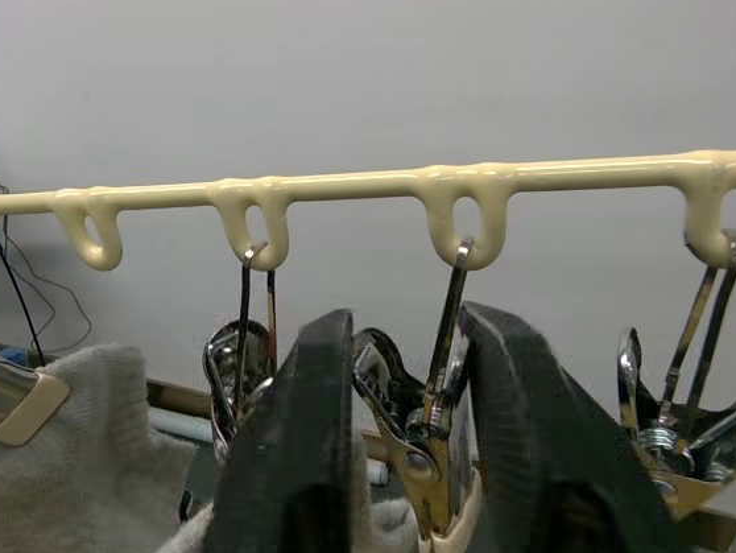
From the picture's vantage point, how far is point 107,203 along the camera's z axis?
0.11 meters

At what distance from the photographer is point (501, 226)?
9.0cm

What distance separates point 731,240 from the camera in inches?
3.50

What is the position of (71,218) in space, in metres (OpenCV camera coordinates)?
(-0.066, -0.013, 0.112)

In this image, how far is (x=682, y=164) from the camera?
3.36 inches

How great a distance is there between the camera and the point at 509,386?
2.99 inches

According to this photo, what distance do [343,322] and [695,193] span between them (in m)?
0.06

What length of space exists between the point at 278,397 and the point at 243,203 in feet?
0.14

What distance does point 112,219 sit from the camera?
0.367ft

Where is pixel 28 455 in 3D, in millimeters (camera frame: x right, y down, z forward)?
(-108, 57, 160)

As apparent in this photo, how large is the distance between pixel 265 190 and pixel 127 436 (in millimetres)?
134

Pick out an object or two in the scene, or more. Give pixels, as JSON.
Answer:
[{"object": "metal clip", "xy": [434, 470]}]

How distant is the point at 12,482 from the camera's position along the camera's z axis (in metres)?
0.16

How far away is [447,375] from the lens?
9.8 cm
